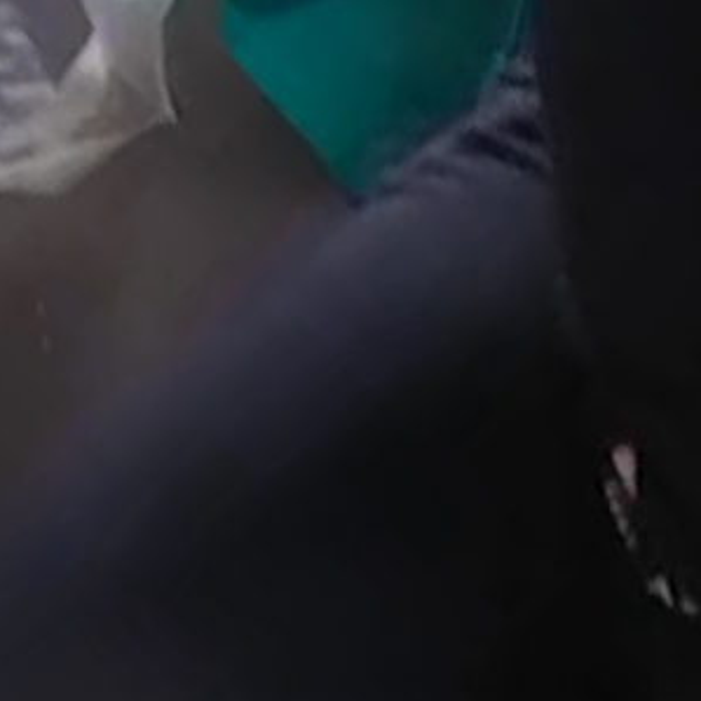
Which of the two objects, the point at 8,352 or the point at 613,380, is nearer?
the point at 613,380

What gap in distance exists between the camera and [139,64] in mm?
911

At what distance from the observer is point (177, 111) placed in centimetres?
94.7

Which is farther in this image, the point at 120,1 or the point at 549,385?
the point at 120,1

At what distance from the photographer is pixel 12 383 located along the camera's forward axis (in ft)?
3.34

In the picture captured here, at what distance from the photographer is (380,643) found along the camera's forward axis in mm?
428

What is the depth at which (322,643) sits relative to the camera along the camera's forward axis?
1.381ft

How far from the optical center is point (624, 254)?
1.387 ft

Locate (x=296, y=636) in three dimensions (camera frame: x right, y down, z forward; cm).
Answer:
(-1.3, 7.1, 41.7)

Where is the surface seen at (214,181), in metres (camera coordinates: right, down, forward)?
(-0.083, -0.103, 1.027)

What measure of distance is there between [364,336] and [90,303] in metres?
0.61

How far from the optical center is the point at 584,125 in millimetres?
411

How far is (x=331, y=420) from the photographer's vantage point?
16.77 inches

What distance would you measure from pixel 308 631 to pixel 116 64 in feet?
1.82

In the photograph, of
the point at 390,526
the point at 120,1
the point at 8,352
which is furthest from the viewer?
the point at 8,352

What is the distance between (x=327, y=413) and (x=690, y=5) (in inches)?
5.28

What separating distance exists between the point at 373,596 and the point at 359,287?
83 mm

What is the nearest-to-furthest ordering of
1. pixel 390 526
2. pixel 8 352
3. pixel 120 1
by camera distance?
1. pixel 390 526
2. pixel 120 1
3. pixel 8 352

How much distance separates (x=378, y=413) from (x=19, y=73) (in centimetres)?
63.9

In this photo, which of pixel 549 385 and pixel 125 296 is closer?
pixel 549 385

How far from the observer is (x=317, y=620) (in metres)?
0.42

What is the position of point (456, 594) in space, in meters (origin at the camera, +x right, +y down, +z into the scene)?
(0.027, 0.063, 0.433)
